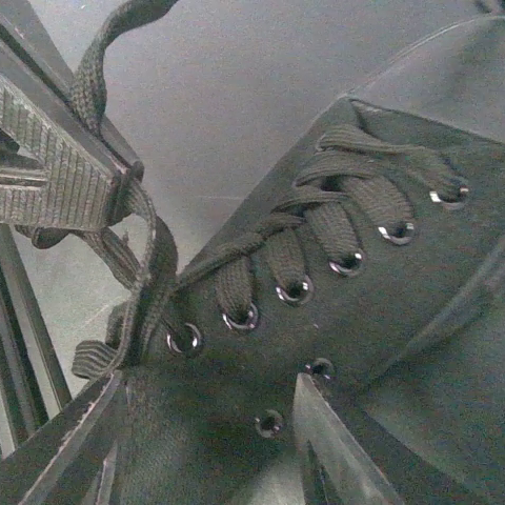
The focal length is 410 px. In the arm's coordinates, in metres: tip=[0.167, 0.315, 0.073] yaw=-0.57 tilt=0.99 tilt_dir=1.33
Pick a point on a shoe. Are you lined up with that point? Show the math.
Shoe: at (340, 315)
Going straight down, the gripper lands at: (245, 406)
Offset right in the image ≈ 0.028 m
Offset up in the image ≈ 0.023 m
Image right, in the arm's axes = (cos(yaw), sin(yaw)) = (cos(-0.57), sin(-0.57)) = (0.842, -0.540)
Image up, in the arm's axes = (-sin(yaw), cos(yaw)) = (0.540, 0.842)
Move = offset right × image right + offset up × image up = 0.028 × (0.842, -0.540) + 0.023 × (0.540, 0.842) = (0.036, 0.004) m
New position = tip + move = (0.167, 0.315) + (0.036, 0.004) = (0.203, 0.319) m
Length of the move = √(0.036² + 0.004²) = 0.036 m
Lined up (within 0.02 m)? 0.036 ≥ 0.02, so no
